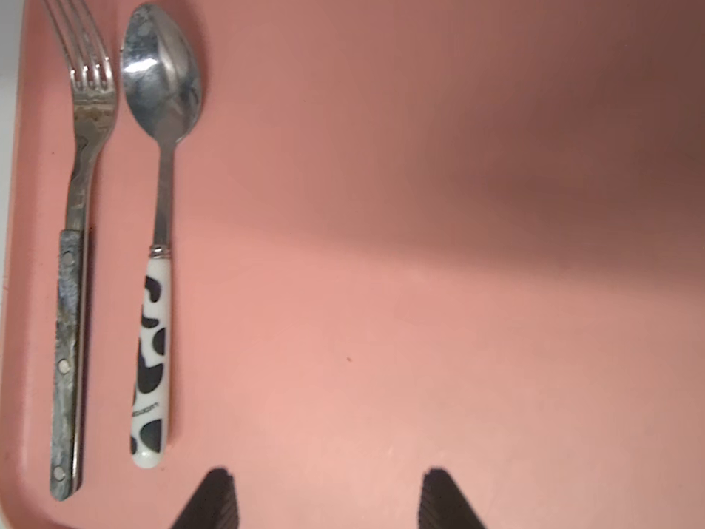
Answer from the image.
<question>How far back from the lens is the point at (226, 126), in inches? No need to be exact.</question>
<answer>Roughly 8 inches</answer>
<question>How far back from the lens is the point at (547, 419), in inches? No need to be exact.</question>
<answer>Roughly 8 inches</answer>
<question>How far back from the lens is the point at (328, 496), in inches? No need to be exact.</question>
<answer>Roughly 8 inches</answer>
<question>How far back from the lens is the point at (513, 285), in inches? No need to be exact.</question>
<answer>Roughly 8 inches</answer>
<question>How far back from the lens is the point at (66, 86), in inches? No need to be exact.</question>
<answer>Roughly 9 inches</answer>
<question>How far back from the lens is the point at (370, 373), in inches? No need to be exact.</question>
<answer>Roughly 8 inches</answer>
